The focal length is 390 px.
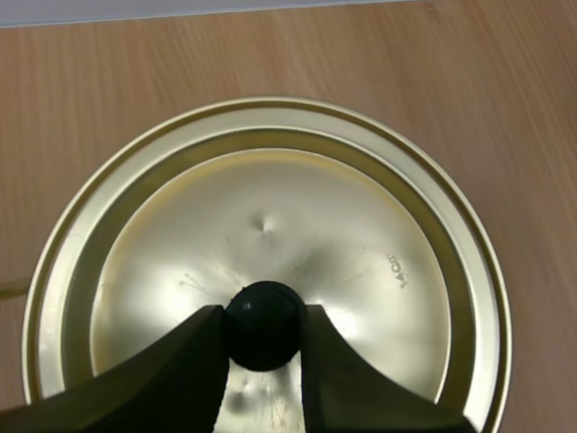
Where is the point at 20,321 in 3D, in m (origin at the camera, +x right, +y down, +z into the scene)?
(-0.149, 0.059, 0.223)

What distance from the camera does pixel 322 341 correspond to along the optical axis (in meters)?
0.09

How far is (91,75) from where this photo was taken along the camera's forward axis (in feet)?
0.88

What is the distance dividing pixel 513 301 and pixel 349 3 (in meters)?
0.26

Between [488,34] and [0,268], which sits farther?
[488,34]

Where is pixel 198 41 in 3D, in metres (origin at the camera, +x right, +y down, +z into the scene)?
(-0.064, -0.126, 0.284)

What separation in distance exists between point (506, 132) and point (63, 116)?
0.32m

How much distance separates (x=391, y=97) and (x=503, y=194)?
4.33 inches

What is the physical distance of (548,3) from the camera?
1.106 feet

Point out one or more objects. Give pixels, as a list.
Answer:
- lid [269,223]

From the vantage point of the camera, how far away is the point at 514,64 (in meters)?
0.31

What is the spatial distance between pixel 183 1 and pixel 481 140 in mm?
239

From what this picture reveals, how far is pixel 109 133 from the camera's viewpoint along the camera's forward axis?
25.8cm

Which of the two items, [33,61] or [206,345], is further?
[33,61]

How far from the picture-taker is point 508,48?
318 mm

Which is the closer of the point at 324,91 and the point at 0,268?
the point at 0,268

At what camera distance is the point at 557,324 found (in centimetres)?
25.6

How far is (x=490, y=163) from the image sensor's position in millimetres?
285
